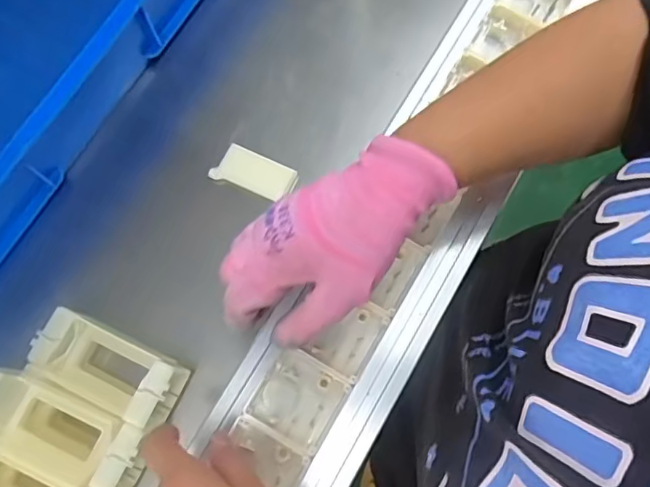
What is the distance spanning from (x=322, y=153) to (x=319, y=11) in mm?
163

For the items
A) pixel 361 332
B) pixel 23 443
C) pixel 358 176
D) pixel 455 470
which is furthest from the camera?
pixel 23 443

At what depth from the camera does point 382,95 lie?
559mm

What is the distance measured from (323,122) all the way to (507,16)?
0.211 metres

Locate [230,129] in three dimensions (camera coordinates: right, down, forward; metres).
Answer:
(-0.101, -0.123, 0.587)

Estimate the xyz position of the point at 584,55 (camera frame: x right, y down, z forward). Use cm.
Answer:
(14.2, -10.3, 29.9)

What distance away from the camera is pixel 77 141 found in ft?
1.803

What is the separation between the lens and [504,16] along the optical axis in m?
0.418

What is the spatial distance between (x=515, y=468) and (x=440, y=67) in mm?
359

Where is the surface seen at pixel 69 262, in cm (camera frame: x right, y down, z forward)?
(-27.4, 2.0, 58.8)

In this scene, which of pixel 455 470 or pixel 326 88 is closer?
pixel 455 470

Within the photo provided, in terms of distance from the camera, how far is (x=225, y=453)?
0.978 feet

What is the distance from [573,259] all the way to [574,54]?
12.6 centimetres

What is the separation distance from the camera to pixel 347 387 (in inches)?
13.68

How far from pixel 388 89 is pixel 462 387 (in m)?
0.363

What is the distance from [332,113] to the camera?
0.566m

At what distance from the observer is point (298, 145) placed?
0.575 meters

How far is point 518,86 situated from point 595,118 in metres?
0.045

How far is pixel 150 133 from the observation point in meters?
0.583

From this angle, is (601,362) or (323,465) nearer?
(601,362)

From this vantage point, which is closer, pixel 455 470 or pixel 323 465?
pixel 455 470

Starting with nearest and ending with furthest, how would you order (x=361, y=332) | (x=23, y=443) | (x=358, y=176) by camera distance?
(x=358, y=176) < (x=361, y=332) < (x=23, y=443)

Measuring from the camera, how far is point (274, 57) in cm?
58.2
